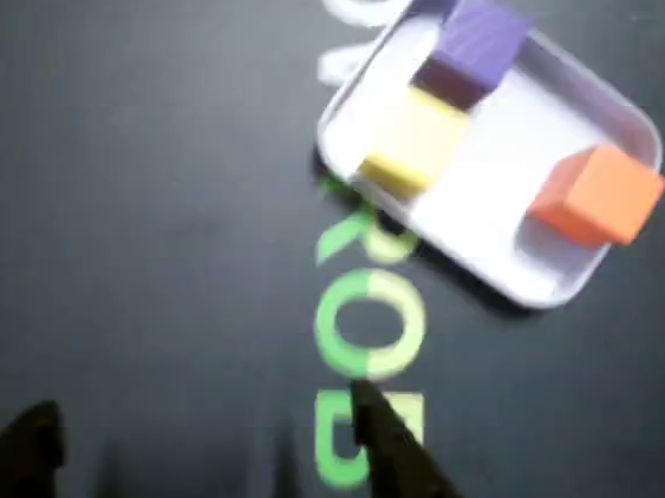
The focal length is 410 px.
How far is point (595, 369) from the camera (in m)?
0.169
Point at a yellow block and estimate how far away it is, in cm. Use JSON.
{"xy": [418, 136], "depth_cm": 14.5}
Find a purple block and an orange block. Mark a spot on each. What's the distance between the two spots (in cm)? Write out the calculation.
Purple block: at (483, 33), depth ~ 14.6 cm
Orange block: at (599, 195), depth ~ 14.0 cm
Offset in the image plane ~ 6.9 cm
Depth offset = 14.6 - 14.0 = 0.6 cm
Total distance = sqrt(offset in the image plane**2 + depth offset**2) = sqrt(6.9**2 + 0.6**2) = 6.9 cm
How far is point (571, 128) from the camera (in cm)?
17.1
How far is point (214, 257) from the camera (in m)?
0.167
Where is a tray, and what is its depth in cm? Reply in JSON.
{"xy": [552, 107], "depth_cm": 17.2}
